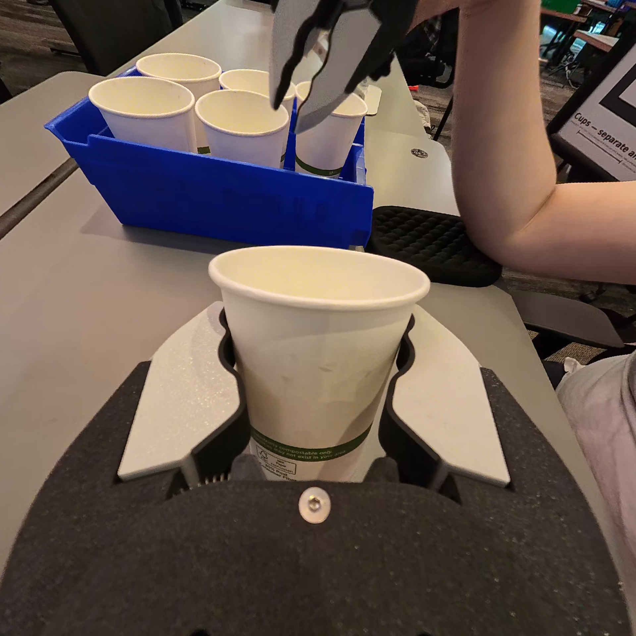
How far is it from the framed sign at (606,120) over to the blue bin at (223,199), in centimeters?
73.0
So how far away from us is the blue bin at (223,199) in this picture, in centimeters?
26.5
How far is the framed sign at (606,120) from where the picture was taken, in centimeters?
50.6
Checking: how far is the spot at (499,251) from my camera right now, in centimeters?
32.9
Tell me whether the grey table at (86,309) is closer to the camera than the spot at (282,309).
no
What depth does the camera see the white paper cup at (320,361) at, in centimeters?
8.4
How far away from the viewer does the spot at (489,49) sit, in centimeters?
23.2
